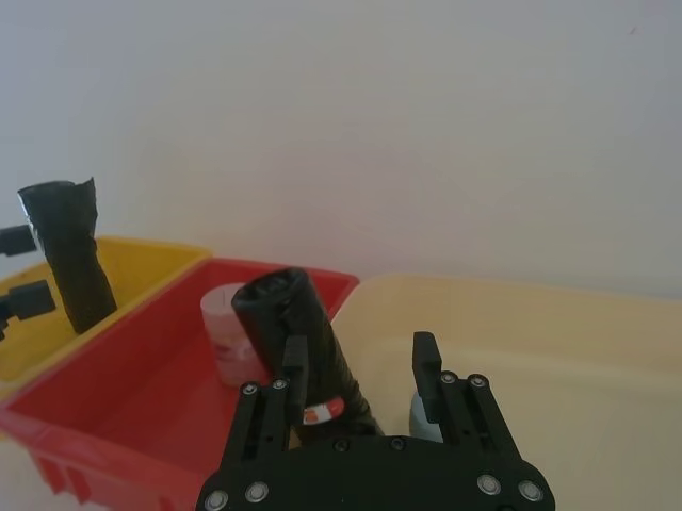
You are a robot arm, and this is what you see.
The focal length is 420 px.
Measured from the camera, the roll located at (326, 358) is 0.224 m away.
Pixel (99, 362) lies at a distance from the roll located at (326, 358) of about 0.202 m.
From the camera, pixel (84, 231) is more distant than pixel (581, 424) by 0.084 m.
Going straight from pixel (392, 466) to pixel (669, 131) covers 0.345 m.
